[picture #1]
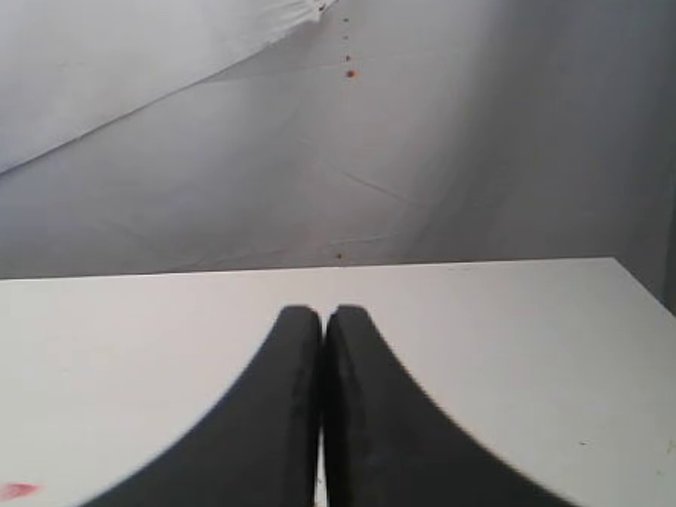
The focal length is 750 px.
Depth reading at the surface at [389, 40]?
About 0.916 m
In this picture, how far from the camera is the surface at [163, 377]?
About 0.547 m
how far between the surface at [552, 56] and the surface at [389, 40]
About 0.208 m
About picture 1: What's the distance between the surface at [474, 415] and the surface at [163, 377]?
About 0.220 m
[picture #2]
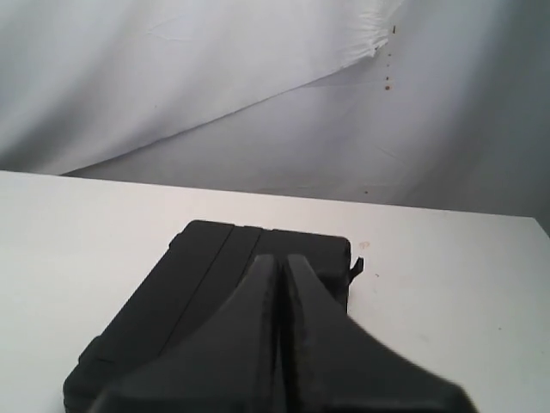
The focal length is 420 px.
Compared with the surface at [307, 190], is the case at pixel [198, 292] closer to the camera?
Yes
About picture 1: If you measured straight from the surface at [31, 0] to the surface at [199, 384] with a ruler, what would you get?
About 0.564 m
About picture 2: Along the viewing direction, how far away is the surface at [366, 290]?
About 0.527 m
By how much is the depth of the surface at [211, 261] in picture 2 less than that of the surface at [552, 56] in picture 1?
0.453 m
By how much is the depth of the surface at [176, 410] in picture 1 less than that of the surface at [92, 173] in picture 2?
0.596 m
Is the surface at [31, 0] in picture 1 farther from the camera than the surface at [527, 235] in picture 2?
Yes
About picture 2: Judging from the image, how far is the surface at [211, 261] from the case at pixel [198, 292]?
About 0.055 m
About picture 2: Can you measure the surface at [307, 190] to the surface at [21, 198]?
About 0.603 m
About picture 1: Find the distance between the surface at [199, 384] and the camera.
About 0.537 m
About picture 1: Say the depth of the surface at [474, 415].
About 0.508 m
